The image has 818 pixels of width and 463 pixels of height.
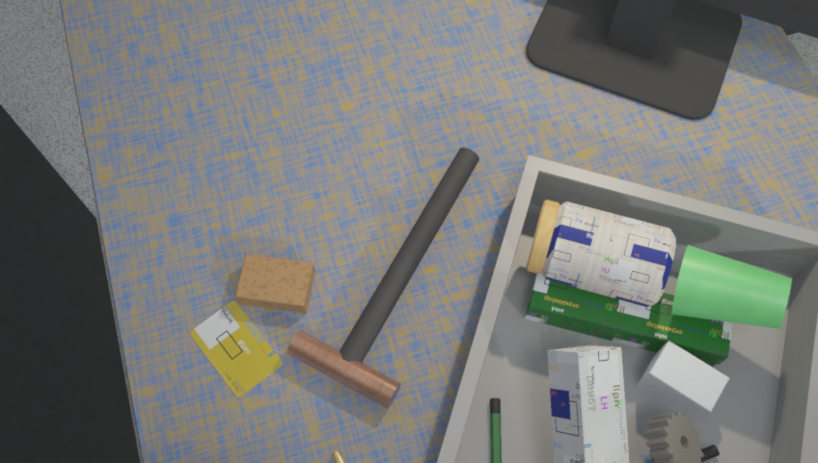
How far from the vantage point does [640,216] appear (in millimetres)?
806

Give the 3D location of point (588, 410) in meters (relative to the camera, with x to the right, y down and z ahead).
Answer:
(0.141, 0.141, 0.637)

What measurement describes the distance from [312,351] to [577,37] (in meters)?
0.47

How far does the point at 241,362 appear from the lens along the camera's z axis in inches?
31.03

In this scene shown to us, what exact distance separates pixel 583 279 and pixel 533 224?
5.14 inches

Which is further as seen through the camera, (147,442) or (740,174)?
(740,174)

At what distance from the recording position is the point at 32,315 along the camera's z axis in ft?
4.12

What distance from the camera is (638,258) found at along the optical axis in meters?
0.71

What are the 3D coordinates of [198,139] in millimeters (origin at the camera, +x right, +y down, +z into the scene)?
(-233, -102, 896)

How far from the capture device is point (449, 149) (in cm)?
88.6

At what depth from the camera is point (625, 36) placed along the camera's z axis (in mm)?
903

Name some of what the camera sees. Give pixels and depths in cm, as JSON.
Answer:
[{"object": "gear", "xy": [673, 439], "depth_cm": 67.2}, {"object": "jar", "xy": [602, 253], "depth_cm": 71.2}]

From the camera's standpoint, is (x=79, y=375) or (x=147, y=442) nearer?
(x=147, y=442)

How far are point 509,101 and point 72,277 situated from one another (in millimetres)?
987

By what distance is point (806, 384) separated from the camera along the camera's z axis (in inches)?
27.65

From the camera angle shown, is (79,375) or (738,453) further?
(79,375)

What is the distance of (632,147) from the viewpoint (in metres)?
0.88

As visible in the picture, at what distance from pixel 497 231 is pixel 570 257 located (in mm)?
138
